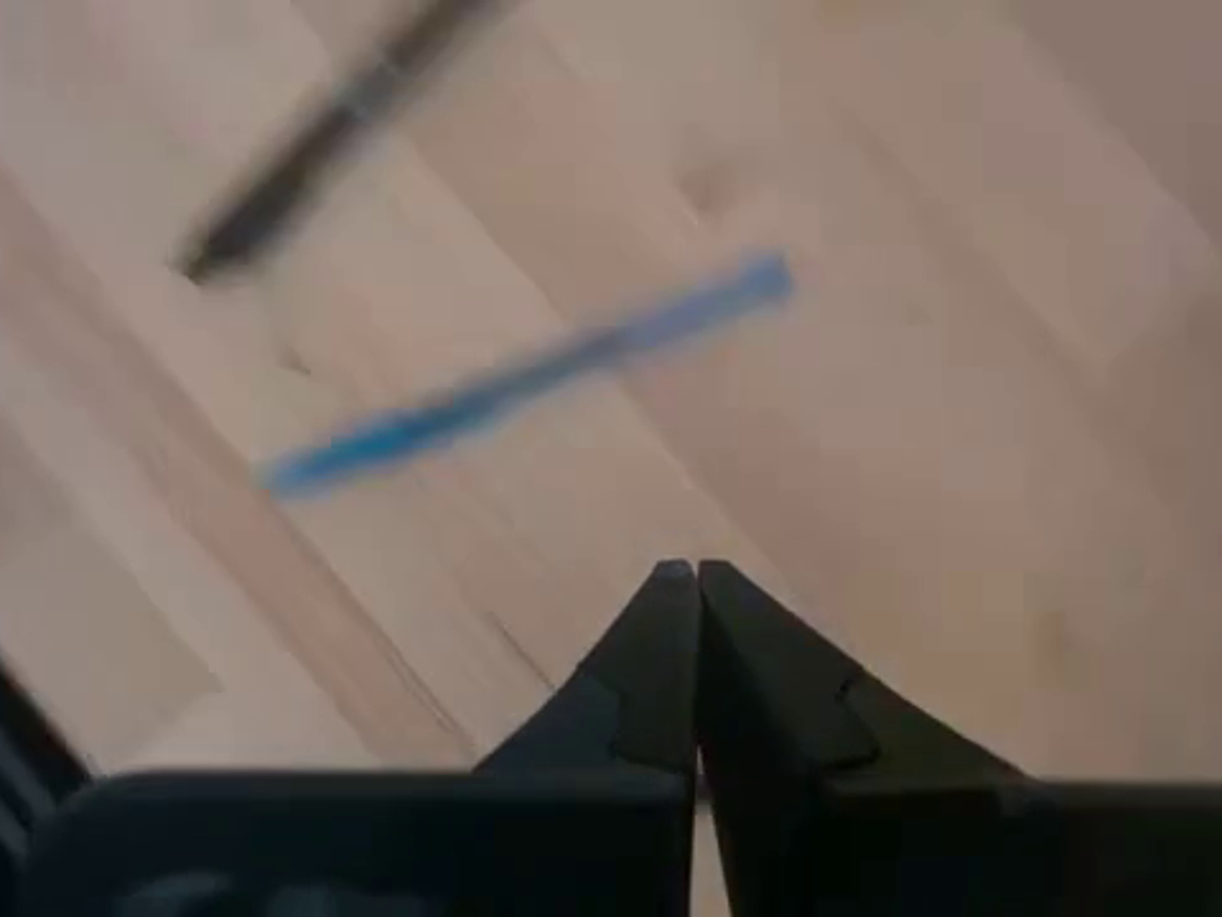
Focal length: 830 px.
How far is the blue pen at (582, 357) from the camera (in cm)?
22.6
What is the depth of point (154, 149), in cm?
23.4
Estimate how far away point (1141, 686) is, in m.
0.209
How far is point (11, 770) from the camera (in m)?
0.234
